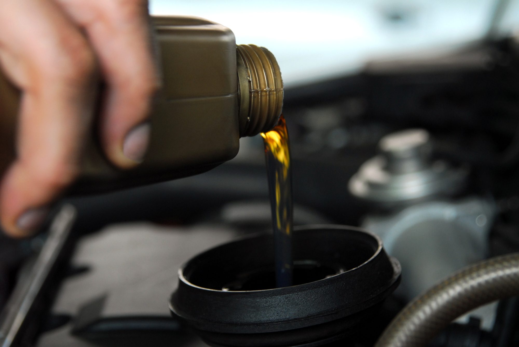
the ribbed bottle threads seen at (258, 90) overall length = 0.037 m
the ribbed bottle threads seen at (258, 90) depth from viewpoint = 0.332 m
